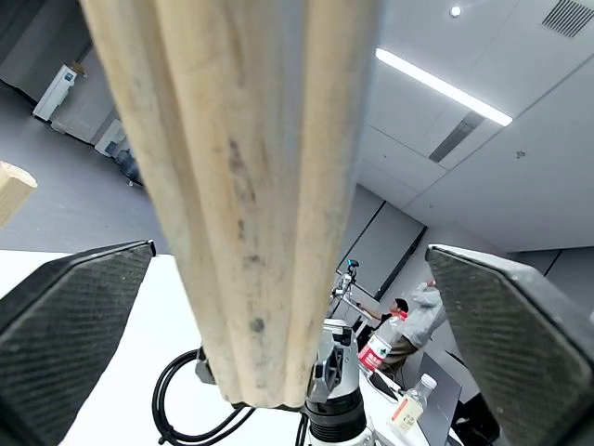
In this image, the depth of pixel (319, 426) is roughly 28.6cm.
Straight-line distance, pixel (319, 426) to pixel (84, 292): 29.2cm.
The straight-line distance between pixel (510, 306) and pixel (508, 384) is 2.0cm.
